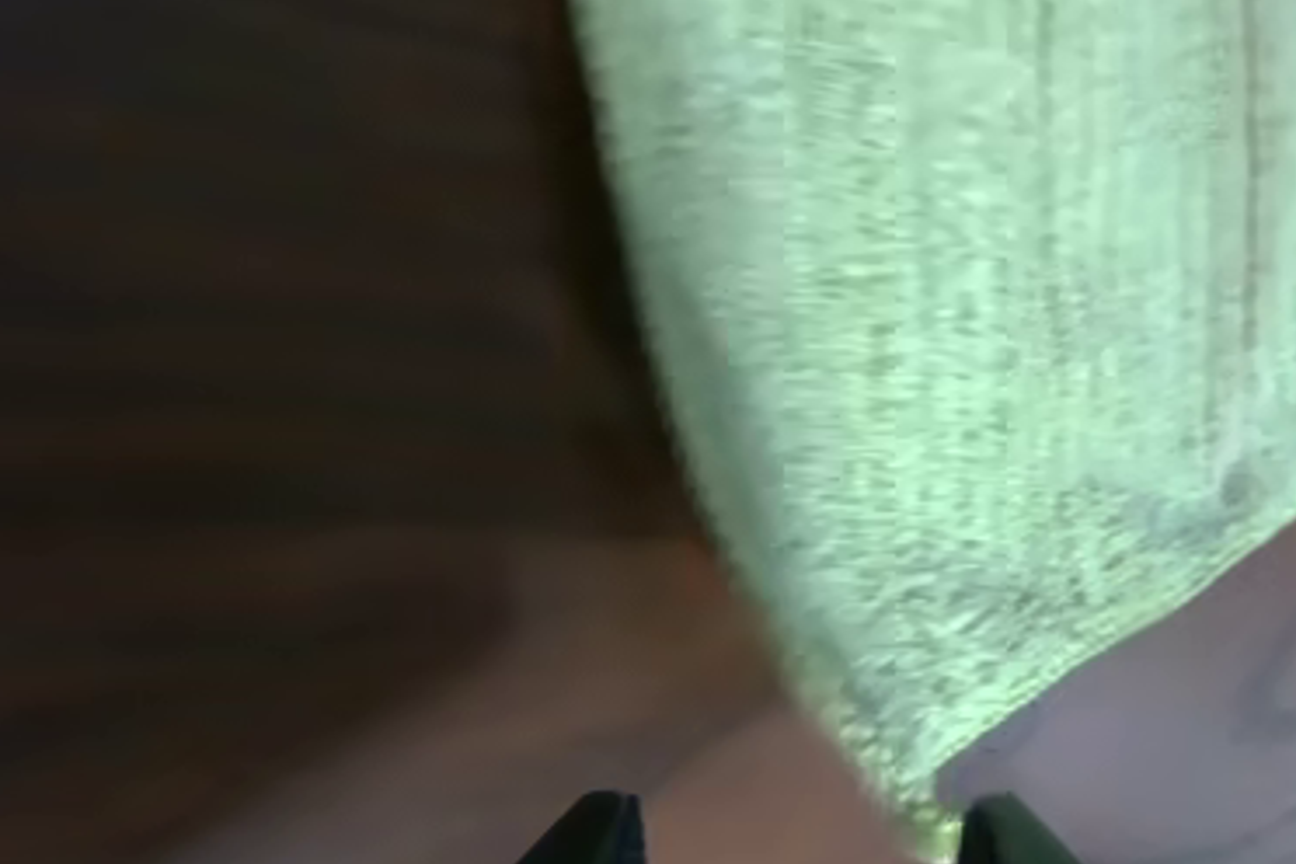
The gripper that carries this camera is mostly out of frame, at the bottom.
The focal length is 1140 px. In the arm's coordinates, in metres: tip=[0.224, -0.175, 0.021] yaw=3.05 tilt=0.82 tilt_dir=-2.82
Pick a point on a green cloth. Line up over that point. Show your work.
Green cloth: pixel (1074, 85)
Spot straight below the gripper: (549, 723)
Error right in the picture ~ 0.084 m
Error up in the picture ~ 0.074 m
Picture right, in the arm's axes = (cos(yaw), sin(yaw)) = (cos(3.05), sin(3.05)) = (-0.996, 0.091)
Picture up, in the arm's axes = (-sin(yaw), cos(yaw)) = (-0.091, -0.996)
Move = error right * picture right + error up * picture up = 0.084 * (-0.996, 0.091) + 0.074 * (-0.091, -0.996) = (-0.090, -0.066) m
Target = tip + move = (0.224, -0.175) + (-0.090, -0.066) = (0.134, -0.241) m
Length of the move = sqrt((-0.090)**2 + (-0.066)**2) = 0.112 m
Already lined up (within 0.02 m)? 0.112 >= 0.02, so no
